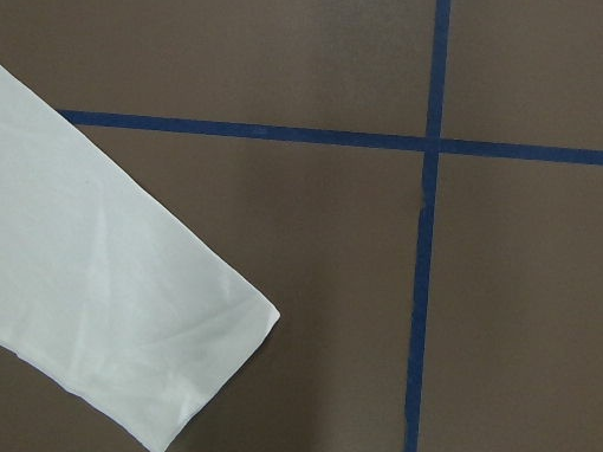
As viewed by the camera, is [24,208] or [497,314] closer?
[497,314]

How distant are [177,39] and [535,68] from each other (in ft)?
0.835

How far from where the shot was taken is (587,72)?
1.213 ft

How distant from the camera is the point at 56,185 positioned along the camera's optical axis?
0.393m

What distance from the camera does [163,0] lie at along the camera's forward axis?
0.400 m

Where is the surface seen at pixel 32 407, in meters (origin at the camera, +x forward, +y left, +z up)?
(0.381, 0.185, -0.124)

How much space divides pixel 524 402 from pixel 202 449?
0.212 meters

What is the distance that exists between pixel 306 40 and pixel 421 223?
6.04 inches

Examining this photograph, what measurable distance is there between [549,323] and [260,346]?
0.624 ft

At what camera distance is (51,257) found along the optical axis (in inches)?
15.28

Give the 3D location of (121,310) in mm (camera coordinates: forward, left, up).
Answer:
(380, 124, -58)

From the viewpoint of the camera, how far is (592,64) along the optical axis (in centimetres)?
37.0

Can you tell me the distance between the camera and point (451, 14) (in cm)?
38.1

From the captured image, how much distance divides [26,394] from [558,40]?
0.442m

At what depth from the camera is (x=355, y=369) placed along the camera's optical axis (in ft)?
1.200

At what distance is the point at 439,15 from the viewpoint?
1.252ft

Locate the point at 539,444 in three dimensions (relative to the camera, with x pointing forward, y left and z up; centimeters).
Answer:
(35.2, -15.2, -13.9)

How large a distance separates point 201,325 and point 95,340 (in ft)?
0.245

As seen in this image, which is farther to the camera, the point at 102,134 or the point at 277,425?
the point at 102,134

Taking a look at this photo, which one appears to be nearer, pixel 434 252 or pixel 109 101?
pixel 434 252

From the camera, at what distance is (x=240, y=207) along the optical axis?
0.382m
